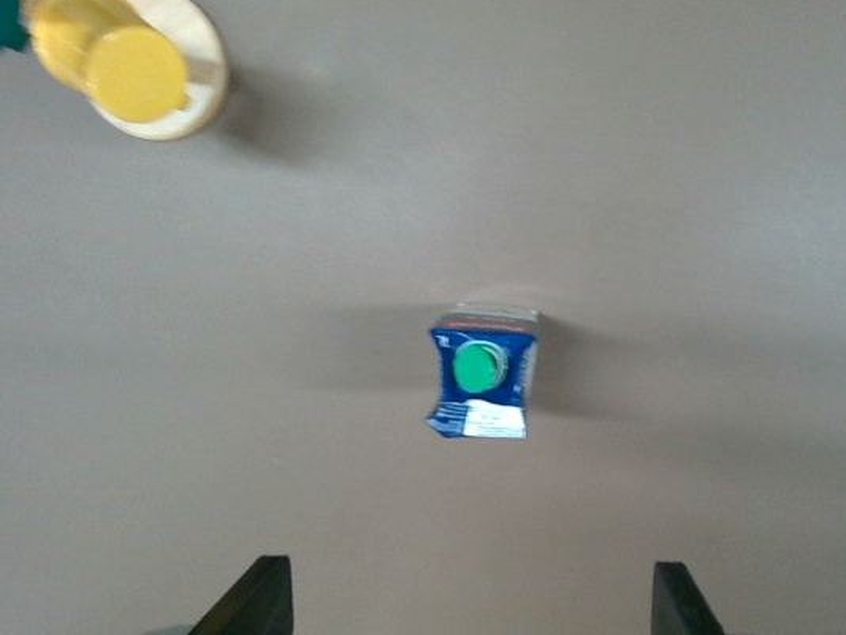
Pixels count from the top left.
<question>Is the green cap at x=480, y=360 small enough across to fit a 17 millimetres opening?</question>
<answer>no</answer>
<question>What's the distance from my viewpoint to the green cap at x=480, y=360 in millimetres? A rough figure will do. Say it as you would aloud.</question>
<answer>three hundred ninety-six millimetres</answer>
